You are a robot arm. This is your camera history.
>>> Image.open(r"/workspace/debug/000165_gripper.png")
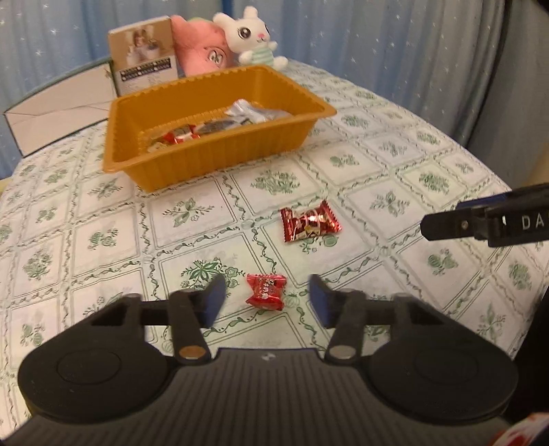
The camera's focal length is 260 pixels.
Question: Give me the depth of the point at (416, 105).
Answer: 96.9 centimeters

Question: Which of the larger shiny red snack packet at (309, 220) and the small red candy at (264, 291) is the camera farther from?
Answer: the larger shiny red snack packet

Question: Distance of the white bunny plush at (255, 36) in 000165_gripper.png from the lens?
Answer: 45.4 centimeters

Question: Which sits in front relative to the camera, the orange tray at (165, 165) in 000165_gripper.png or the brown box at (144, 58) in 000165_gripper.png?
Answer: the orange tray

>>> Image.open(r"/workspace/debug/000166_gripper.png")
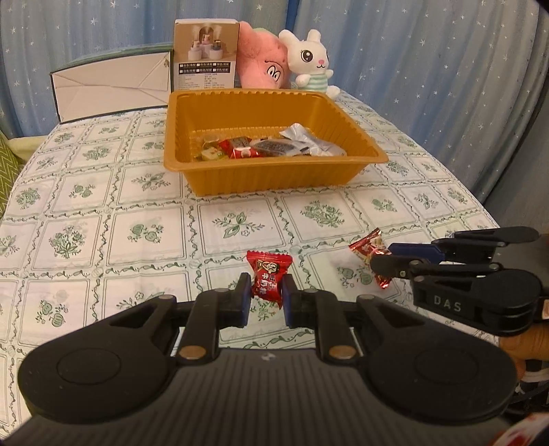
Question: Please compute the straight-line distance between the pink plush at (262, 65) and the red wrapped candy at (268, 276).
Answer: 50.0 centimeters

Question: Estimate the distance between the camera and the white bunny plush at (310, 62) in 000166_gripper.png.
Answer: 48.3 centimeters

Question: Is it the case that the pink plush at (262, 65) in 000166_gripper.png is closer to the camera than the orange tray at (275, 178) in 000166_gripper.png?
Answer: no

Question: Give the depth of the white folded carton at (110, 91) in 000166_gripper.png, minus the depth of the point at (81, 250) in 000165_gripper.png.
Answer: 18.2 centimeters

